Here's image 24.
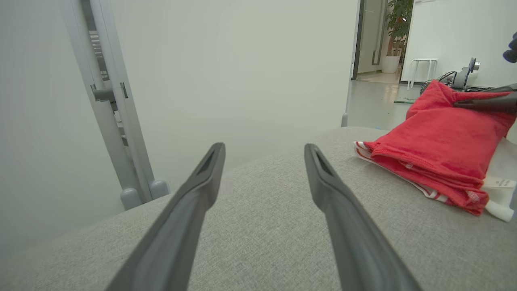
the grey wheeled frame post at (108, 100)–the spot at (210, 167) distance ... 19.6 inches
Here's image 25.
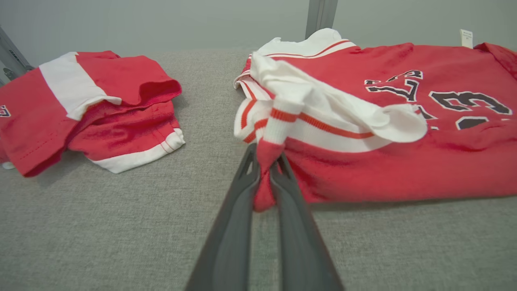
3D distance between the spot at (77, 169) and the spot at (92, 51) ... 28.1 inches
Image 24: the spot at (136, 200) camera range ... 21.2 inches
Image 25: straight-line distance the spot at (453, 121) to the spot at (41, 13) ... 39.6 inches
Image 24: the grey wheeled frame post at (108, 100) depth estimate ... 17.7 inches
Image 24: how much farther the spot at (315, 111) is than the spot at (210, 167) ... 34.0 inches
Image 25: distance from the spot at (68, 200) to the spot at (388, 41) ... 33.2 inches
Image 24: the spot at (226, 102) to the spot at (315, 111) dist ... 19.4 inches
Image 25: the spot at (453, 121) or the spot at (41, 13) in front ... the spot at (453, 121)
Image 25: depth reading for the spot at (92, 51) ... 25.8 inches
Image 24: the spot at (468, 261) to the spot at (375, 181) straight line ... 5.2 inches
